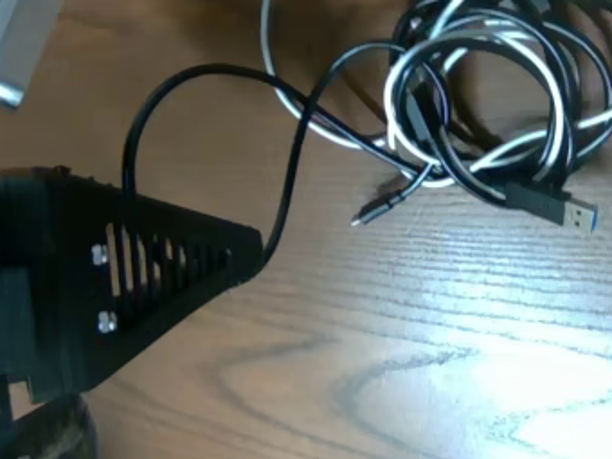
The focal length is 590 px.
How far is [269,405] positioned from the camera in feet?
1.25

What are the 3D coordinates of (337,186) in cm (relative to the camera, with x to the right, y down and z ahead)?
(1.8, -2.3, 31.3)

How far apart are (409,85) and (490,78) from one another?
0.04 meters

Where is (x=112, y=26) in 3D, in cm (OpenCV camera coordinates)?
(-11.1, -11.9, 35.5)

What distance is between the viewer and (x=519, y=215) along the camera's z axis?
0.885 ft

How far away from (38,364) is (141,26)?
0.23 metres

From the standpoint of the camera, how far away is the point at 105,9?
0.35 metres

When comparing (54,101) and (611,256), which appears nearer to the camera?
(611,256)

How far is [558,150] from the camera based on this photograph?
237 mm

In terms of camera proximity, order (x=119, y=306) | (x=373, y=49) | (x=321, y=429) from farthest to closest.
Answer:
(x=321, y=429)
(x=373, y=49)
(x=119, y=306)

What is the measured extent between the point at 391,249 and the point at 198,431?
0.688 ft

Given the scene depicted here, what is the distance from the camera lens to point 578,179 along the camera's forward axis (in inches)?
9.95

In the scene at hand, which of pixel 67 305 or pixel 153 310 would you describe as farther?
pixel 153 310

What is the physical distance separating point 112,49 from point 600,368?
0.32 m

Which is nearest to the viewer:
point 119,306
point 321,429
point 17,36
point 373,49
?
point 17,36

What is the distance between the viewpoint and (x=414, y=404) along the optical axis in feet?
1.07

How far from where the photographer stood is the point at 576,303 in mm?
267

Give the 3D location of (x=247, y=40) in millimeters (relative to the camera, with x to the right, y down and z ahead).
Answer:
(-30, -100, 315)

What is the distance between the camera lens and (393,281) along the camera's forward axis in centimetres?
31.2

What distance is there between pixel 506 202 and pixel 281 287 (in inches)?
5.90

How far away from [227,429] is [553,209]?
0.27 m

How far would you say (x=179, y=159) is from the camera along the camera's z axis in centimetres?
35.9

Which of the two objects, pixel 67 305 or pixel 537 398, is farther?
pixel 537 398
